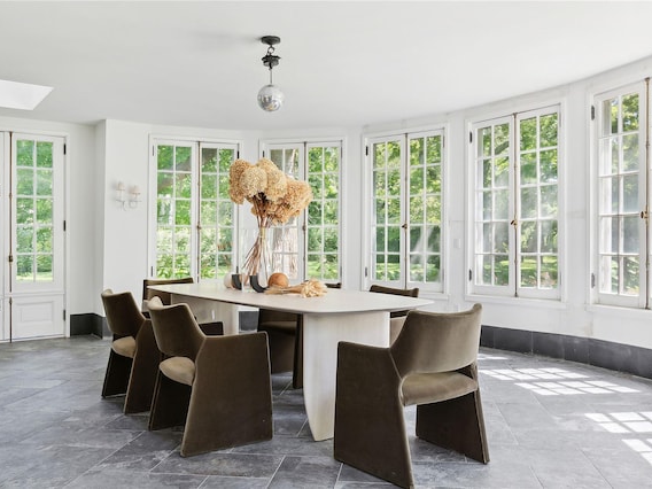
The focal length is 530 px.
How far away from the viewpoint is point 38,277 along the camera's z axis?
6438 millimetres

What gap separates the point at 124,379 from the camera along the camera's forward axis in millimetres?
3941

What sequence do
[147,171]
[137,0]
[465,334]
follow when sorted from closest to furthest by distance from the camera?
[465,334] < [137,0] < [147,171]

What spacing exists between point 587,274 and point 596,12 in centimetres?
240

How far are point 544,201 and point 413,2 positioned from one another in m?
2.82

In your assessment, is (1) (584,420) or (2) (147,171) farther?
(2) (147,171)

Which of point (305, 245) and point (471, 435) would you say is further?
point (305, 245)

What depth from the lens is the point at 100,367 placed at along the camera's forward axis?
4.84 m

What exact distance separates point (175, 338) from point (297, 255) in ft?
13.8

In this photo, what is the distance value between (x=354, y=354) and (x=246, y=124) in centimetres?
472

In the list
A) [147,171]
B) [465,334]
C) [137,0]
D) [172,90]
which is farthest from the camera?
[147,171]

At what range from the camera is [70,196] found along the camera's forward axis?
21.7 feet

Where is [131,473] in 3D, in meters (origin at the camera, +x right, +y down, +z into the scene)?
(-0.95, 1.12, 2.57)

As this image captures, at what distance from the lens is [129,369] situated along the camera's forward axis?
3958 millimetres

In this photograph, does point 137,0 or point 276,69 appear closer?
point 137,0

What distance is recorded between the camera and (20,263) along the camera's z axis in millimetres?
6309

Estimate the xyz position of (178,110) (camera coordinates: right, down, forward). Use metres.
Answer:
(-1.67, -1.51, 5.96)

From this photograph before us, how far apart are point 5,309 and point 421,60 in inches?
214

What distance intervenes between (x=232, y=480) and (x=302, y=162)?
5010 millimetres

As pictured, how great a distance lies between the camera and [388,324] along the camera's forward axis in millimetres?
3107

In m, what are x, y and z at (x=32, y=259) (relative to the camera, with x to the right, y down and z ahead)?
(-3.56, 0.19, 6.39)

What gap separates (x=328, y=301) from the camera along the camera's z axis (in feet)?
10.6

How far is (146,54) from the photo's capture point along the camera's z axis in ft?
13.7
